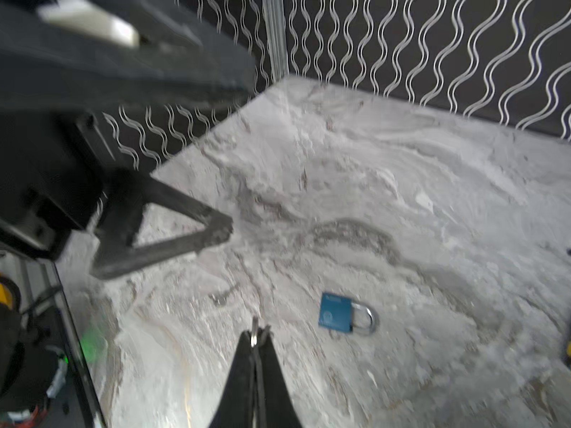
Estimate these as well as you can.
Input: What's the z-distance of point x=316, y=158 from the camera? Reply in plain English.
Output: Roughly 47.3 cm.
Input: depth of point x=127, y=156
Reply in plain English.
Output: That's 50.3 cm.
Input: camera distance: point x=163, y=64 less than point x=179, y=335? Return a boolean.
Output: true
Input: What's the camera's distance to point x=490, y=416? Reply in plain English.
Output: Around 24.9 cm.
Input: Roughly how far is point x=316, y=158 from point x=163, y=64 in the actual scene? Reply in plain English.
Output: Straight line: 43.5 cm.
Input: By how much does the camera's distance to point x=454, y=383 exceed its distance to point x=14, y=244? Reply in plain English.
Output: By about 16.8 cm.
